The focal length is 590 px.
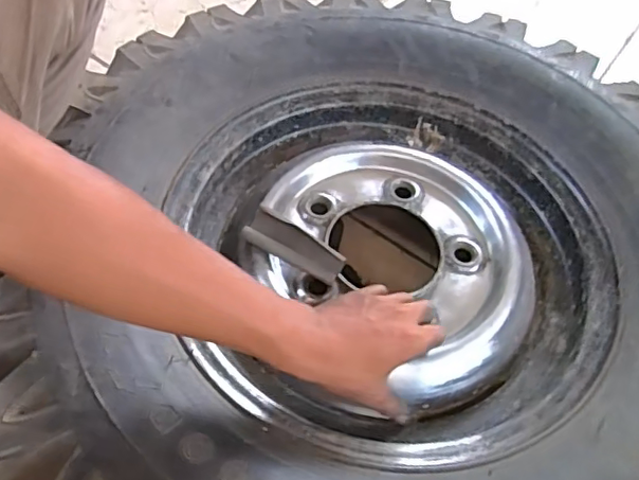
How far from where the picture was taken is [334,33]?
714 mm

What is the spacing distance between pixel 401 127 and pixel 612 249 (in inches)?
10.58

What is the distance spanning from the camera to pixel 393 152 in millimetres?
663

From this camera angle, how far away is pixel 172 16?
3.418ft

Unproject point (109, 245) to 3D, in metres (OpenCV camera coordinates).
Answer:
(-0.120, 0.003, 0.333)

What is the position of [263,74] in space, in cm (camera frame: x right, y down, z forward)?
(-6.5, -19.1, 68.4)

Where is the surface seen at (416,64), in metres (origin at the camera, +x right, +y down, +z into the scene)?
(0.114, -0.208, 0.710)

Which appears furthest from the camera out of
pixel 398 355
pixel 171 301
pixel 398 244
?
pixel 398 244

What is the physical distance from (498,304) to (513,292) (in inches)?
0.73

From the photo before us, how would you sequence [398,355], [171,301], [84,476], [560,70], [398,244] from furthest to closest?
[398,244] > [560,70] > [398,355] > [84,476] > [171,301]

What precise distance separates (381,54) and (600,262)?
0.34 metres

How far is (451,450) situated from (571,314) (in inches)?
8.12

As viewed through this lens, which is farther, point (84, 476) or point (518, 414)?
point (518, 414)

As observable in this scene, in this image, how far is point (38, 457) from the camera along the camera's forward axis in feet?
1.40

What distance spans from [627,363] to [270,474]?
0.31m

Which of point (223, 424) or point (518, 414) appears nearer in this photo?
point (223, 424)

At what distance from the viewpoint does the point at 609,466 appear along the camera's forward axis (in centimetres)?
44.3

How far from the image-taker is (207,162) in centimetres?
63.0

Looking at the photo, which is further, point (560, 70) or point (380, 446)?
point (560, 70)

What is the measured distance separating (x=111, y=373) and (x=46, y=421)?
57mm

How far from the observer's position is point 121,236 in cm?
33.4

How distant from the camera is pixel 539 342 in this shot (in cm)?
58.3

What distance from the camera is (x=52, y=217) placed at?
310 millimetres
